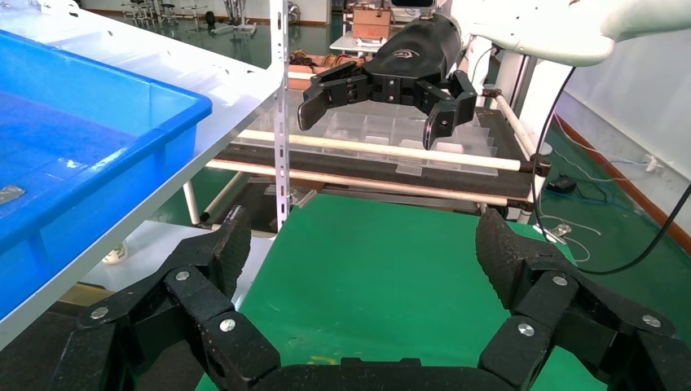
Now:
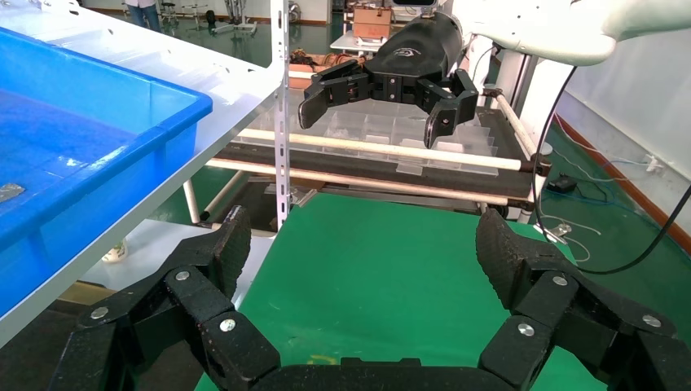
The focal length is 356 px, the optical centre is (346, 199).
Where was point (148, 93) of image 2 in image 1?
[148, 95]
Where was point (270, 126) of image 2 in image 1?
[269, 127]
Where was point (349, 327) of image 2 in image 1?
[349, 327]
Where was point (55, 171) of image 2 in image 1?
[56, 173]
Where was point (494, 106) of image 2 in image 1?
[493, 106]
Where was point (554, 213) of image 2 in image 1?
[554, 213]
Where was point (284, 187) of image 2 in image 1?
[284, 188]
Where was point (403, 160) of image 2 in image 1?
[403, 161]
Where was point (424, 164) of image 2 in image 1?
[423, 165]
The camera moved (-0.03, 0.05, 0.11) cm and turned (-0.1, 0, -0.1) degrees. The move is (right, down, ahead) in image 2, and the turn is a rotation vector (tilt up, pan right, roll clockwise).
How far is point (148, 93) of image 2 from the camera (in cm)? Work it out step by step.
Same point in image 1: (148, 95)
Lens distortion: small
With the camera's turn undone = (148, 95) rotated by (0.1, 0, 0.1) degrees = (148, 94)
Parallax in y = 94 - 93 = 1 px, too small to triangulate
Estimated depth: about 37.1 cm
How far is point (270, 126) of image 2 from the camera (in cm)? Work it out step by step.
Same point in image 1: (269, 127)
Lens distortion: small
With the camera's turn undone = (269, 127) rotated by (0.1, 0, 0.1) degrees = (269, 126)
Parallax in x = 269 - 270 = -1 px, too small to triangulate
Estimated depth: about 114.3 cm
